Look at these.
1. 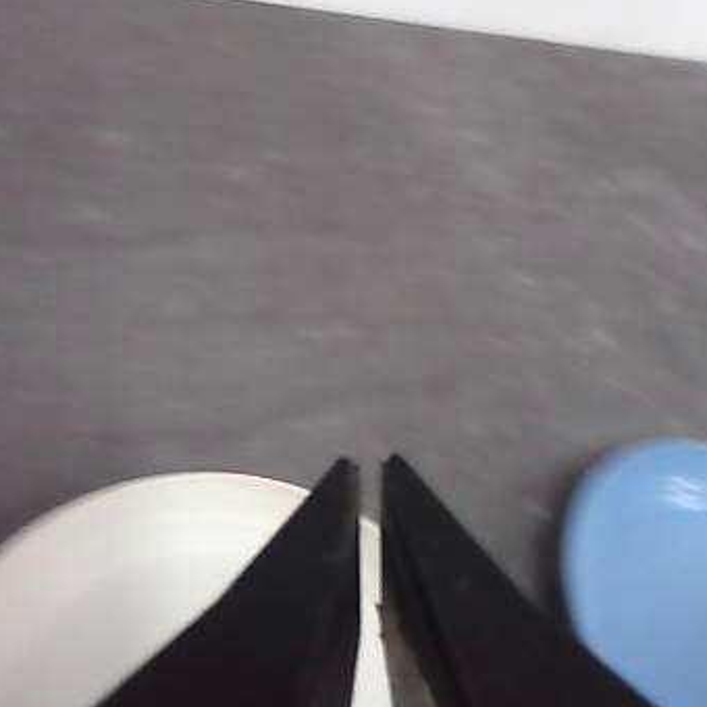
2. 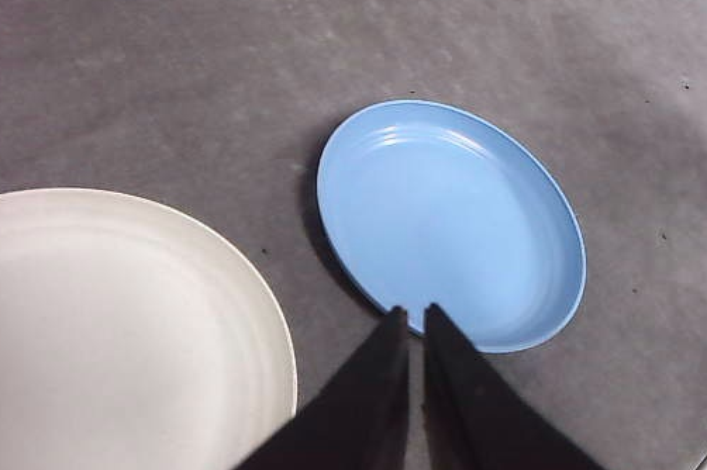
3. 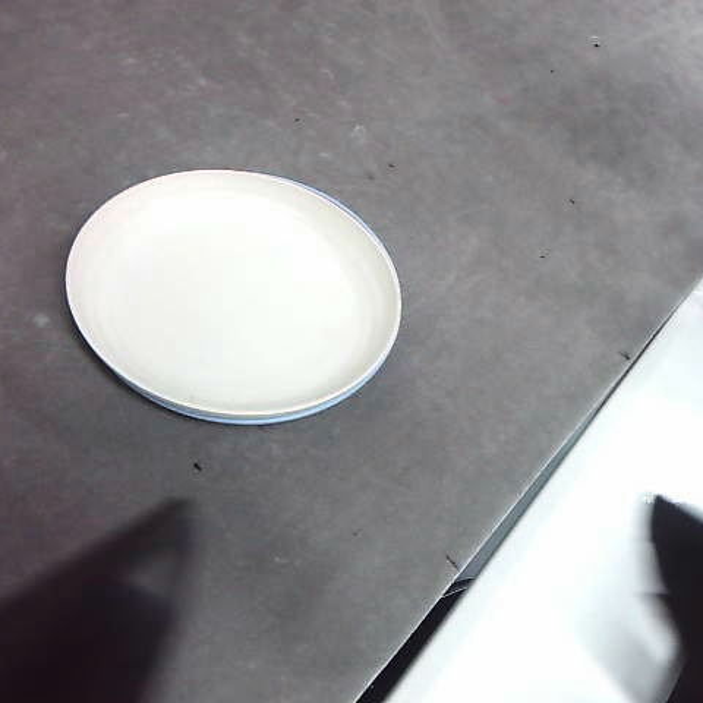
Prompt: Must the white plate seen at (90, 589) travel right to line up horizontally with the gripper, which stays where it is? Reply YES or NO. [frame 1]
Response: YES

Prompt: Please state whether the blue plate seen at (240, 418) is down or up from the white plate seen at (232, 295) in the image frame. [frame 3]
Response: down

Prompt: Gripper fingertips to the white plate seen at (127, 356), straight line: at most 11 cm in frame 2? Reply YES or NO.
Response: NO

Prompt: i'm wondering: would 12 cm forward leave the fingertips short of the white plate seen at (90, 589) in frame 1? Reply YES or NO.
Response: YES

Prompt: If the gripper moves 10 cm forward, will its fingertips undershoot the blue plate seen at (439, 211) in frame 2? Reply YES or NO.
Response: YES

